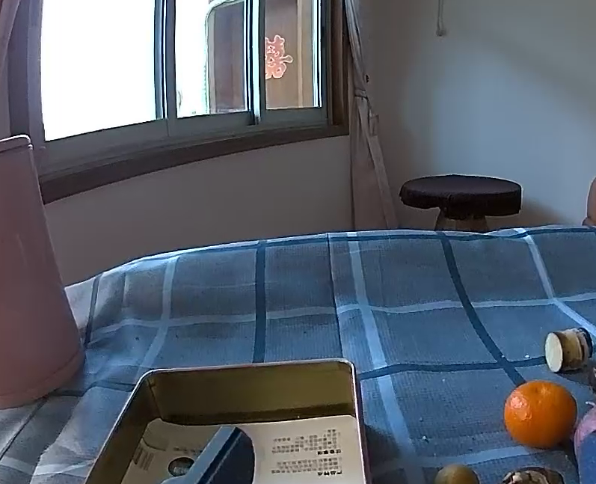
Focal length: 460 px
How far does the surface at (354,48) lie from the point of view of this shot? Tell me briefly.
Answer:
Around 2.36 m.
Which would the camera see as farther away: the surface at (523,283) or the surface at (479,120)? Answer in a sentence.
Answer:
The surface at (479,120) is the more distant one.
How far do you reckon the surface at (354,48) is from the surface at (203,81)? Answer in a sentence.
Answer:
The distance is about 1.00 m.
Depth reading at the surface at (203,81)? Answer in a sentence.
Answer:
It's roughly 1.73 m from the lens.
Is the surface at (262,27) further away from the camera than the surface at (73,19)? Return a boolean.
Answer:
true
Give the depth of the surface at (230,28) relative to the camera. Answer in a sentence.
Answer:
It's 1.81 m away.
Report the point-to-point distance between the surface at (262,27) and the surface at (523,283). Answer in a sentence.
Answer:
I get 1.79 m.
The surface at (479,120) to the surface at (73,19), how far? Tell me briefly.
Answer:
Looks like 2.14 m.
